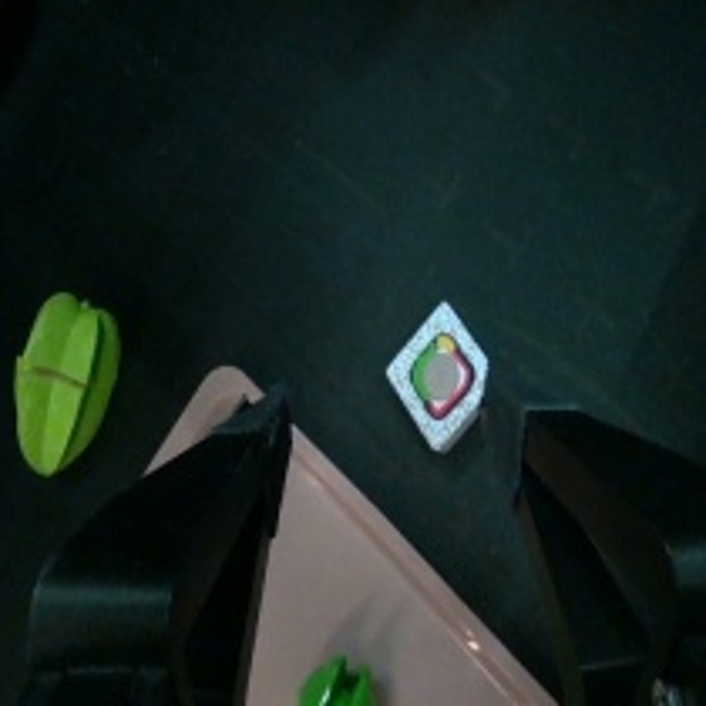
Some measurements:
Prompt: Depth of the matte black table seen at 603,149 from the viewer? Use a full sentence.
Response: The matte black table seen at 603,149 has a depth from the camera of 0.252 m.

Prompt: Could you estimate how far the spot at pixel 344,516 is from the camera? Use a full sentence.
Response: The camera sees the spot at pixel 344,516 at a depth of 0.259 m.

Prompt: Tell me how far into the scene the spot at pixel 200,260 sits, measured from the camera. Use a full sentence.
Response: From the lens, the spot at pixel 200,260 is about 0.313 m away.

